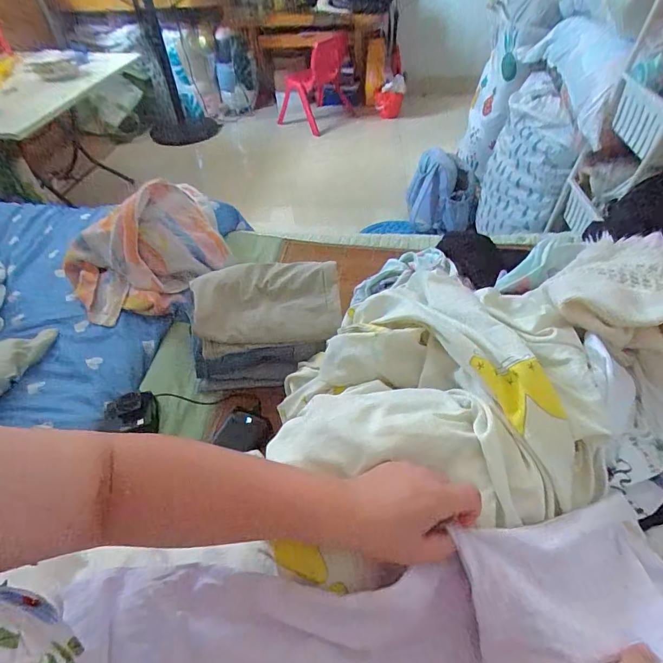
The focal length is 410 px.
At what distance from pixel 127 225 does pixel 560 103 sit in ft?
4.319

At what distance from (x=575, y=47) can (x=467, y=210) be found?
23.78 inches

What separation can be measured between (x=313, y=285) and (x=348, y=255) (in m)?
0.337

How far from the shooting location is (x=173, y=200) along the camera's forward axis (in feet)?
3.010

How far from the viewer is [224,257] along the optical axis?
91.5cm

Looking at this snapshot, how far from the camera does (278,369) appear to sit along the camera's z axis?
2.366 feet

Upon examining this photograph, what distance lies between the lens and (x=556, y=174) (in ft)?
4.116

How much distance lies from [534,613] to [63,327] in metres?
0.916

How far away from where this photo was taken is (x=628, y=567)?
0.347 meters

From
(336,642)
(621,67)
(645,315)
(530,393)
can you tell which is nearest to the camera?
(336,642)

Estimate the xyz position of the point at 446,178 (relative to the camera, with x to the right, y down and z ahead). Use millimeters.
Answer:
(475, -632, 1673)

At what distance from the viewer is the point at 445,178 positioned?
5.505 feet

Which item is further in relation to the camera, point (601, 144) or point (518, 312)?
point (601, 144)

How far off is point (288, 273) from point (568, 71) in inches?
46.75

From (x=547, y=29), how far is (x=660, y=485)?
173.8 centimetres

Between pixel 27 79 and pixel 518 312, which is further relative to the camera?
pixel 27 79

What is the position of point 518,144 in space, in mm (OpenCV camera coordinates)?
(657, -657, 1423)

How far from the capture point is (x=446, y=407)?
42.4 centimetres

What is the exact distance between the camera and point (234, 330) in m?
0.680

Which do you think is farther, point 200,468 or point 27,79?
point 27,79

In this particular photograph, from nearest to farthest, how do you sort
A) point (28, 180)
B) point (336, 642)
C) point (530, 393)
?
point (336, 642) < point (530, 393) < point (28, 180)

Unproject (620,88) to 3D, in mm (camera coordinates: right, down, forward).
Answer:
(722, -607, 1013)

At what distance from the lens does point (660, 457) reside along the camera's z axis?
19.33 inches
